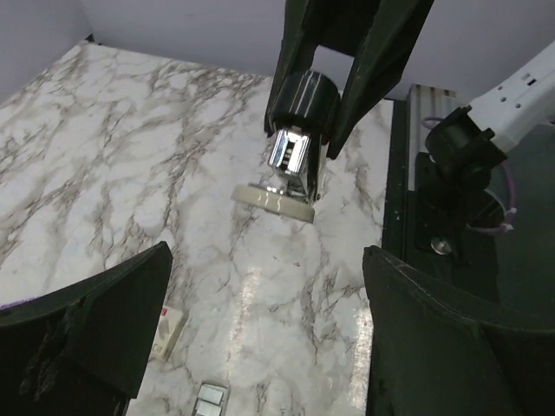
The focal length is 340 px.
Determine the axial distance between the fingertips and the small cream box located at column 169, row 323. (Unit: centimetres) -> Approximately 6.8cm
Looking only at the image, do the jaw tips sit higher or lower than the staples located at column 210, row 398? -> Higher
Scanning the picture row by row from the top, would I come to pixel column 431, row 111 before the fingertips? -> Yes
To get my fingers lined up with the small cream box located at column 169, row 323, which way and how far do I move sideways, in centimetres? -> 11.9cm left
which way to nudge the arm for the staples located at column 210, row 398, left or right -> Left
